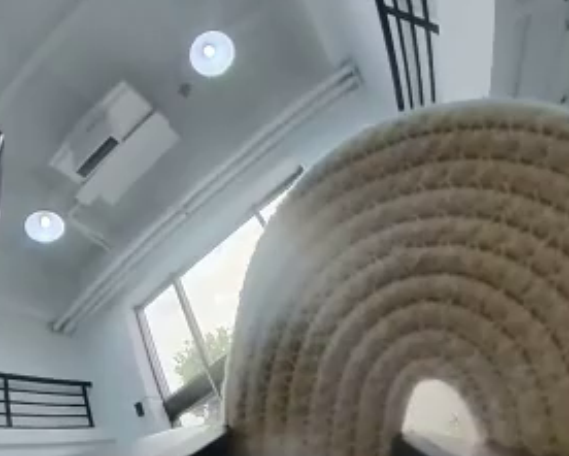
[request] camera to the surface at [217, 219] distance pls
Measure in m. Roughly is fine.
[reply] It's about 4.56 m away.
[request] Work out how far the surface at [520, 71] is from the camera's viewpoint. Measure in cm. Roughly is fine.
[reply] Roughly 221 cm.
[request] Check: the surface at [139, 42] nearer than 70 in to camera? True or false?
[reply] False.
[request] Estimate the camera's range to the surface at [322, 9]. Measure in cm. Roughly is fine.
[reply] Somewhere near 346 cm.
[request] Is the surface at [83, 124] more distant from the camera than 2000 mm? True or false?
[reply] True.
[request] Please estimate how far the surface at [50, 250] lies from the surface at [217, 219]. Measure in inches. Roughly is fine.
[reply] roughly 118 in
